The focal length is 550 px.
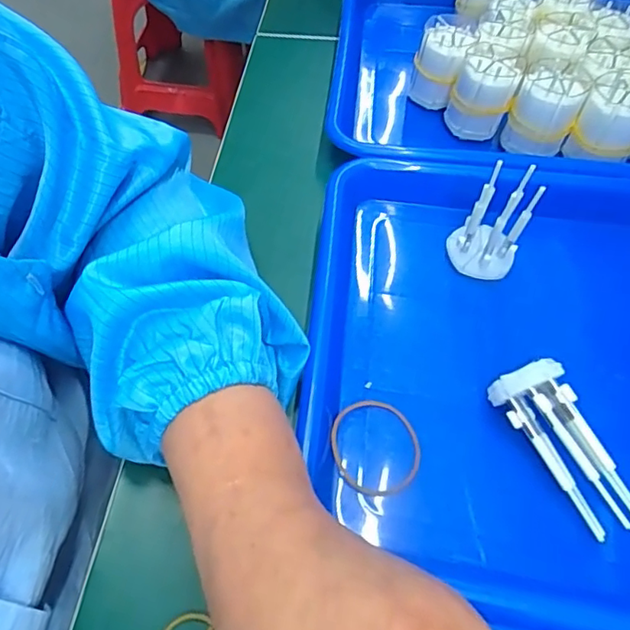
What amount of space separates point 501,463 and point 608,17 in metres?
0.328

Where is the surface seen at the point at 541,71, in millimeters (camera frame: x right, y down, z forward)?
(151, -168, 371)

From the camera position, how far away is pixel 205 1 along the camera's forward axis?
1.062 meters

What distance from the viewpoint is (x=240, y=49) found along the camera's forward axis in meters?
1.417

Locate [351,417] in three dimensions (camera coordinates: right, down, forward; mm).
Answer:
(16, 50, 312)

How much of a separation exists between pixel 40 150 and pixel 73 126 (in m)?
0.035

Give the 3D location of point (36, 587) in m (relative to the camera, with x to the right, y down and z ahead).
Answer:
(-0.113, 0.105, 0.230)

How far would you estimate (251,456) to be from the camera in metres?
0.225

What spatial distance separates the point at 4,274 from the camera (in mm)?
203

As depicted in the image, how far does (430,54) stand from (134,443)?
12.96 inches

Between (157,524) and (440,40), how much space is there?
0.362 m

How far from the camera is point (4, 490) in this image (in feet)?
0.679

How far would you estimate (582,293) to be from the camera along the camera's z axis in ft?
1.326

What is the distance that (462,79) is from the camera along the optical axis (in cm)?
37.8

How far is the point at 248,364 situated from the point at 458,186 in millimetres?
205

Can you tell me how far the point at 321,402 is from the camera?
1.025 feet

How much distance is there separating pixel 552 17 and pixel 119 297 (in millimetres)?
379

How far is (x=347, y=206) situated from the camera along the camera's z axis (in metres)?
0.373
